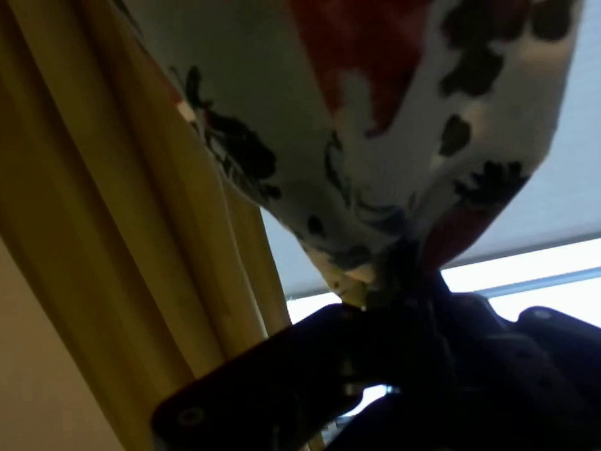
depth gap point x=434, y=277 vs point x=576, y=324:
0.025 m
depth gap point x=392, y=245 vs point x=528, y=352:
0.020 m
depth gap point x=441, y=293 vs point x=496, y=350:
0.035 m
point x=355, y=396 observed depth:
0.120 m
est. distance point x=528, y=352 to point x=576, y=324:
0.027 m
